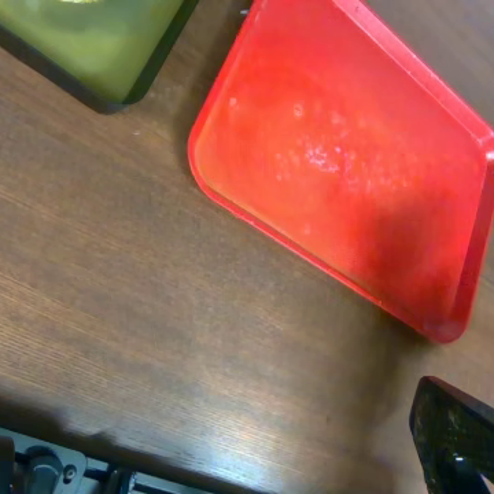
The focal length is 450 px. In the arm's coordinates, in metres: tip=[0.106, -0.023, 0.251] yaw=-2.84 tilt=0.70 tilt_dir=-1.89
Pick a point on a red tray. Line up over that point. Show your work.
Red tray: at (346, 155)
Spot straight below the gripper: (36, 323)
Error right in the picture ≈ 0.312 m
Error up in the picture ≈ 0.173 m
Picture right, in the arm's axes = (cos(yaw), sin(yaw)) = (cos(-2.84), sin(-2.84)) = (-0.955, -0.297)
Picture up, in the arm's axes = (-sin(yaw), cos(yaw)) = (0.297, -0.955)
Move = error right × picture right + error up × picture up = 0.312 × (-0.955, -0.297) + 0.173 × (0.297, -0.955) = (-0.247, -0.258) m
Goal = tip + move = (0.106, -0.023) + (-0.247, -0.258) = (-0.141, -0.281) m
Distance to move = √((-0.247)² + (-0.258)²) = 0.357 m
Lined up to begin with (within 0.02 m)? 0.357 ≥ 0.02, so no
